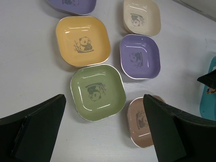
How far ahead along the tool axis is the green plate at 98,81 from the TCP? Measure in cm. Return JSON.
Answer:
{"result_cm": 16.5}
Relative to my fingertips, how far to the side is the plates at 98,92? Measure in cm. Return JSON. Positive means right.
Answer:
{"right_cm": -2.5}
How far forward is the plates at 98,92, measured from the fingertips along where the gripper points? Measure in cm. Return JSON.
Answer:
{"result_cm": 13.6}
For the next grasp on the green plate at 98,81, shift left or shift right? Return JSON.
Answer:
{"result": "left"}
